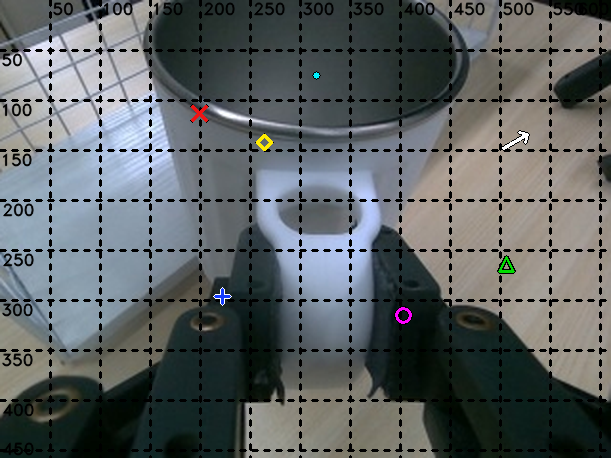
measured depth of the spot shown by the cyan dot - 0.18 m.
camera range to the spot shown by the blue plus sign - 0.08 m.
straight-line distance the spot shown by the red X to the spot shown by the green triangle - 0.20 m.
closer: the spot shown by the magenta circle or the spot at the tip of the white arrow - The spot shown by the magenta circle.
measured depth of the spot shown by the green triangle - 0.24 m.
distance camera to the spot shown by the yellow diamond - 0.09 m.
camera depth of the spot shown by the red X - 0.09 m.
